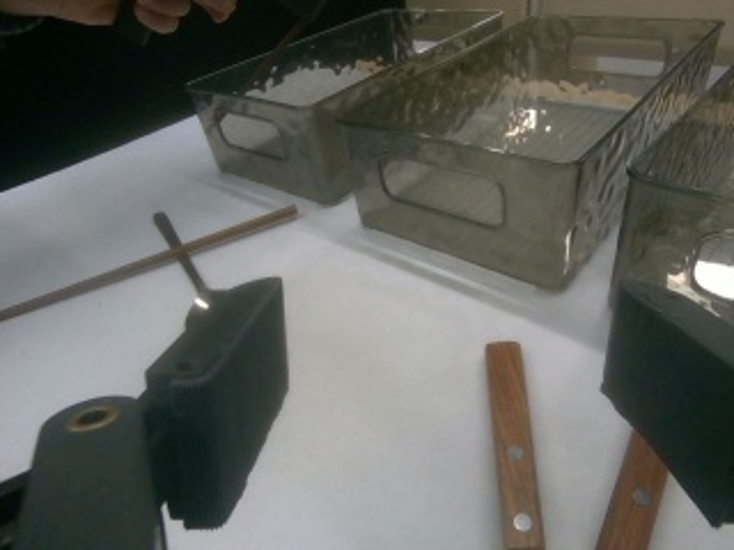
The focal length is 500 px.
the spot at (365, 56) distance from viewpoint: 552 mm
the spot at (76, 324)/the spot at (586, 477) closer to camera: the spot at (586, 477)
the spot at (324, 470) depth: 206 mm
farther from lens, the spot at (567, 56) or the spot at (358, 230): the spot at (567, 56)
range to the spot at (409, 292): 285 mm
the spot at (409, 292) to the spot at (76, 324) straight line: 205 mm
